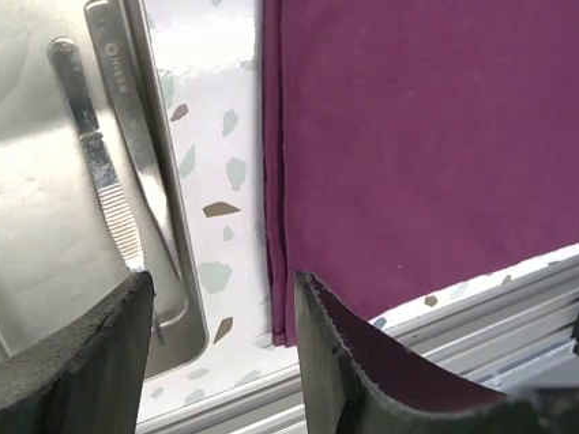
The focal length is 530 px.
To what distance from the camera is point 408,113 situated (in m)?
0.266

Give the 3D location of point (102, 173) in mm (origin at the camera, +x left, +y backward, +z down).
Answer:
(76, -211, -18)

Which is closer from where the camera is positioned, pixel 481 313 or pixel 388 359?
pixel 388 359

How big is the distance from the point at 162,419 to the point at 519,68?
0.909 ft

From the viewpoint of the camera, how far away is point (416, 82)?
0.850ft

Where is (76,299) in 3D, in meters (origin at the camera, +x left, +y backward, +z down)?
(0.096, -0.236, 0.038)

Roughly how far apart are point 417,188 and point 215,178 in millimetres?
119

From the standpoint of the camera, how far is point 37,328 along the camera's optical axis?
0.768 ft

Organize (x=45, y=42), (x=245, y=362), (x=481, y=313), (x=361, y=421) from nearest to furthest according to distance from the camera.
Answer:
1. (x=361, y=421)
2. (x=45, y=42)
3. (x=245, y=362)
4. (x=481, y=313)

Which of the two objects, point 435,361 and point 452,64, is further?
point 435,361

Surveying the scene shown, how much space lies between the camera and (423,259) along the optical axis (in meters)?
0.331

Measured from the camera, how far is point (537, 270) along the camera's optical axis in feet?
1.352

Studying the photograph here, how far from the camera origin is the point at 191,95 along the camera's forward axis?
212 millimetres

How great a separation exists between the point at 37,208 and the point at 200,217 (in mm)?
72

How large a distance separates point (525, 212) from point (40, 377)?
0.338 m

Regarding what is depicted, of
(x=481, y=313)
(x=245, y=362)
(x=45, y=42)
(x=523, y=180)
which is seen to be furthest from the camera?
(x=481, y=313)

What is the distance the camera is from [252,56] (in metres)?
0.216

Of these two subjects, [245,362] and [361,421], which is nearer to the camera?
[361,421]

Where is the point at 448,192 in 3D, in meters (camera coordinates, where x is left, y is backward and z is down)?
(-0.091, -0.311, -0.014)

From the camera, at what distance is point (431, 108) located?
10.71 inches

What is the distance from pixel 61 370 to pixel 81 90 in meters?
0.137

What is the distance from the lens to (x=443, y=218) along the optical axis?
1.054ft

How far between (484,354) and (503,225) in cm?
13.8
